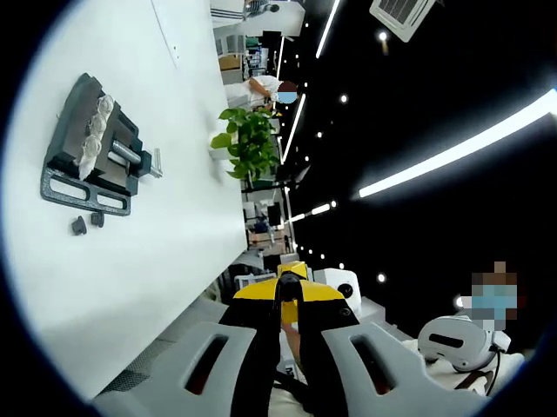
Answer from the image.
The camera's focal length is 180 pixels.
- depth of the spot at pixel 324,273
(A) 17.4 cm (B) 24.5 cm
- B
- Distance of the spot at pixel 286,227 from the lens?
(A) 576.0 cm (B) 328.5 cm (C) 1009.9 cm
- A
- Would you say the spot at pixel 263,202 is behind the spot at pixel 167,188, depth-wise, from the camera's view?
(A) Yes (B) No
- A
- Please tell me the depth of the spot at pixel 158,264 as seen from the camera.
(A) 12.0 cm (B) 24.8 cm
- B
- The spot at pixel 204,261: more than 110 cm from the lens or not?
(A) No (B) Yes
- A
- Quick one: depth of the spot at pixel 147,311?
(A) 17.4 cm (B) 45.2 cm (C) 28.0 cm
- A
